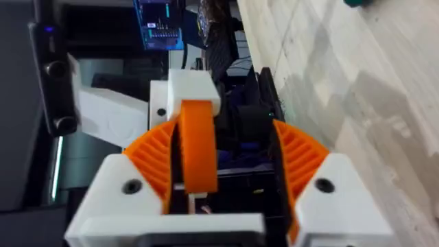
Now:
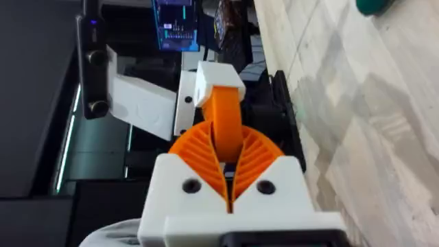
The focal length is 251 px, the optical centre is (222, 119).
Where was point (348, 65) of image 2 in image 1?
[337, 61]
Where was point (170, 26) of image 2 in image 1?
[154, 25]
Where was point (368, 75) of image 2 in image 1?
[359, 73]
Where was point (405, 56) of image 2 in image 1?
[397, 51]
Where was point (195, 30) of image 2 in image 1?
[179, 28]
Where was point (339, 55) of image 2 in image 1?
[327, 51]
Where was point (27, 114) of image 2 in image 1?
[12, 124]
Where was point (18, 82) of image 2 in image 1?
[0, 92]
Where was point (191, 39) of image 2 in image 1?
[177, 37]
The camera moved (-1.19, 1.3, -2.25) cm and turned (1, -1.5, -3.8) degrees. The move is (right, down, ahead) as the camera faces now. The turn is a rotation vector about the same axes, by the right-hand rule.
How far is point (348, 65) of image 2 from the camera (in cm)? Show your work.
Same point in image 1: (337, 61)
Lens distortion: small
Corrected for the turn = (337, 61) rotated by (-1, 1.5, 3.8) degrees = (348, 73)
Shift in y = 73 − 65 = 8 px, too small to triangulate
Estimated depth ≈ 27.6 cm
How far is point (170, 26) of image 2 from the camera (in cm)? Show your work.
Same point in image 1: (154, 25)
Lens distortion: small
Corrected for the turn = (154, 25) rotated by (-1, 1.5, 3.8) degrees = (168, 27)
Shift in x = 168 − 170 = -2 px, too small to triangulate
Estimated depth ≈ 152.5 cm
